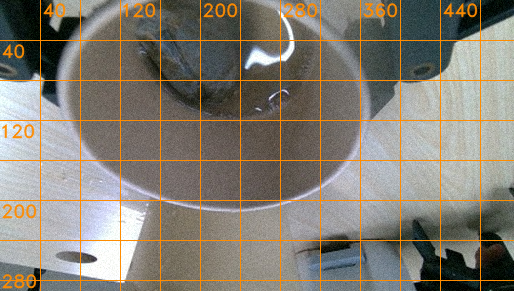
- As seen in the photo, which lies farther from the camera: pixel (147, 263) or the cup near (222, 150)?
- Pixel (147, 263)
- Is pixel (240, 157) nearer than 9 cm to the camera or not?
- No
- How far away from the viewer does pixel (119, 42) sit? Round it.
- 8 cm
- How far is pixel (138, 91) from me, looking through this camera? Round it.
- 10 cm
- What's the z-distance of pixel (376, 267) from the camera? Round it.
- 32 cm
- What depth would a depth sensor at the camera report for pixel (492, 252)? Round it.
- 29 cm
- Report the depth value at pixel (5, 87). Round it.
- 15 cm
